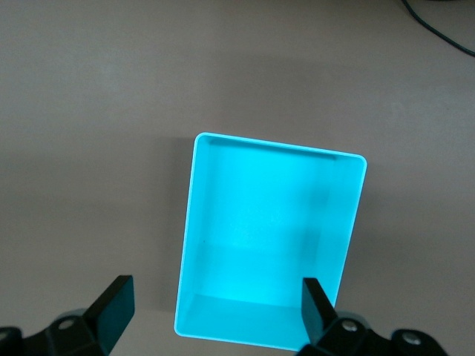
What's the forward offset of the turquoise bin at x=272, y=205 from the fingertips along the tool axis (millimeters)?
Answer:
332mm.
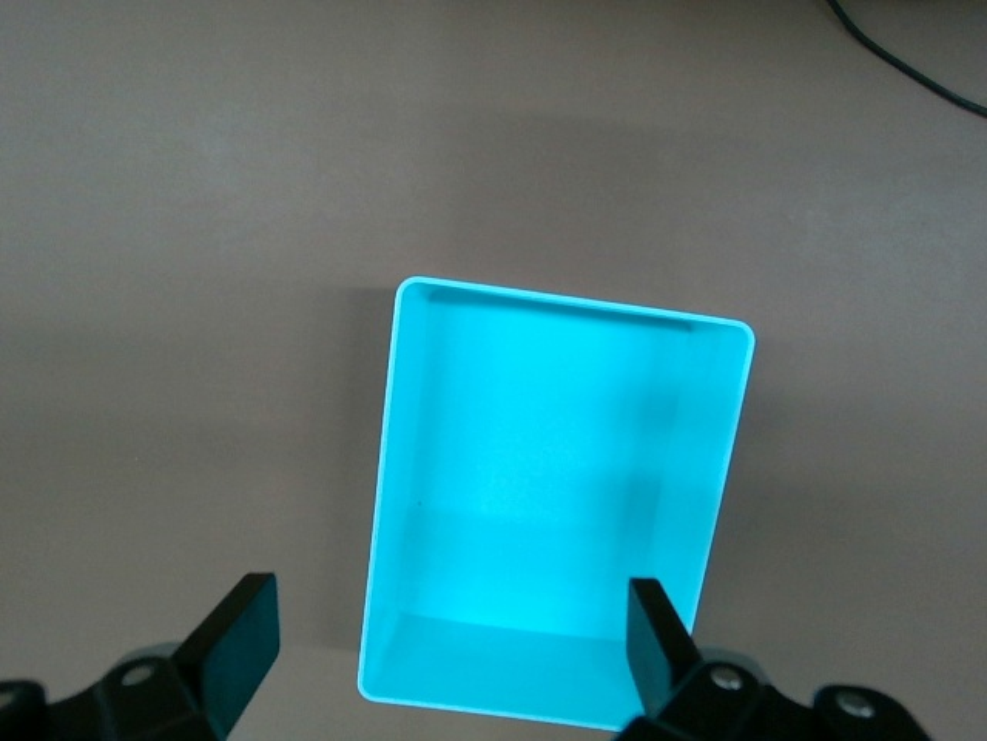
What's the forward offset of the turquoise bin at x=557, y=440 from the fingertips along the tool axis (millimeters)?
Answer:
331mm.
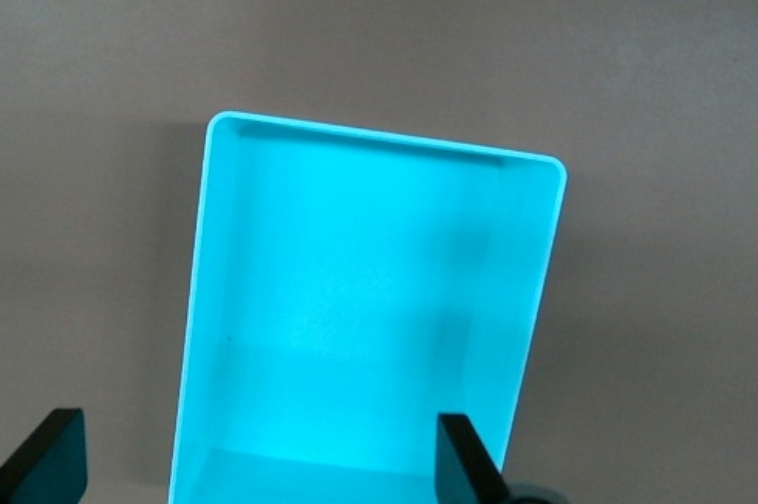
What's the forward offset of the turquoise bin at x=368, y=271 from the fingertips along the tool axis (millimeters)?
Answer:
332mm.
